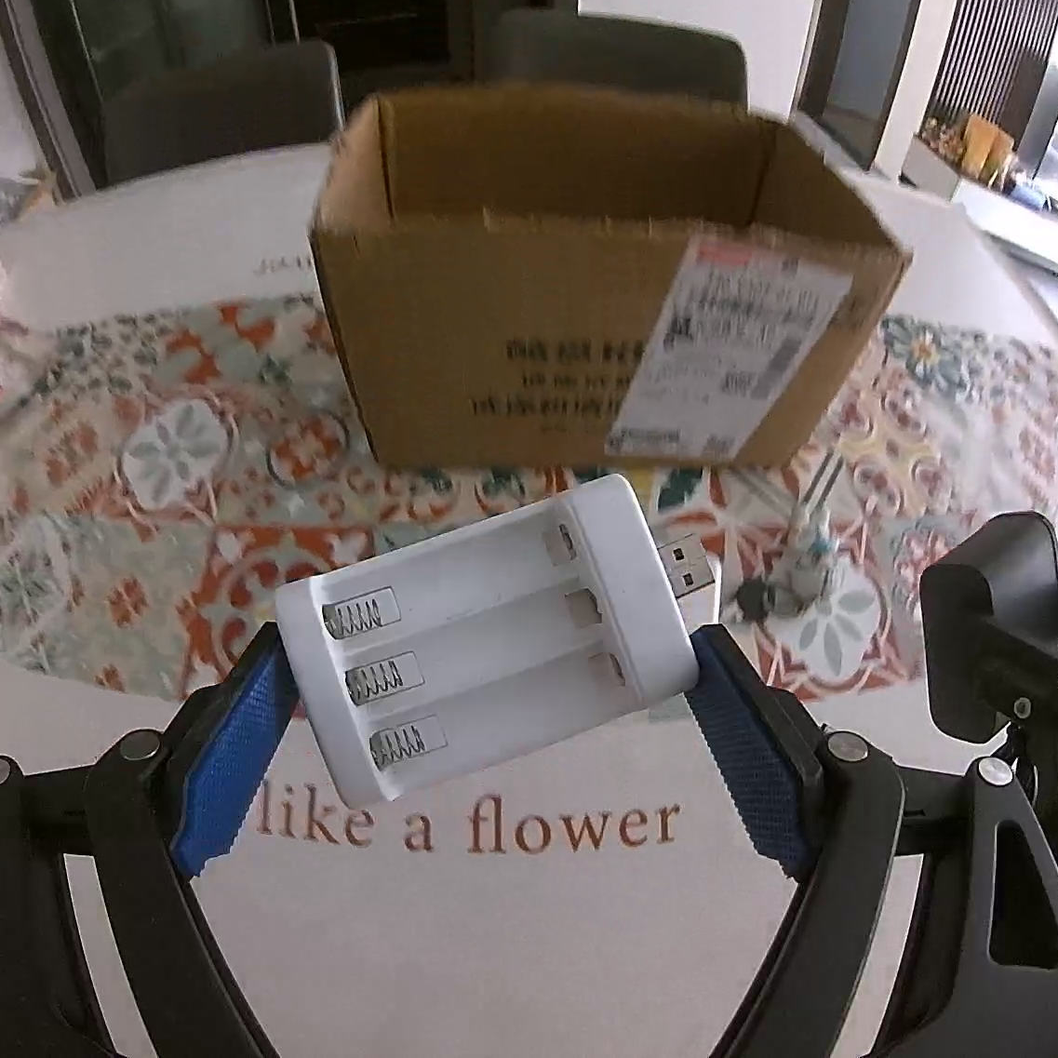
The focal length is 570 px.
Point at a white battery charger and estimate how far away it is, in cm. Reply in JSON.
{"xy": [470, 648], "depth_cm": 11.0}
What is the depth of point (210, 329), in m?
0.382
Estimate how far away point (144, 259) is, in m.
0.451
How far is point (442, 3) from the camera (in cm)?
231.8
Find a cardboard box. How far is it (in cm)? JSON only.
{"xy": [501, 241], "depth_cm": 18.7}
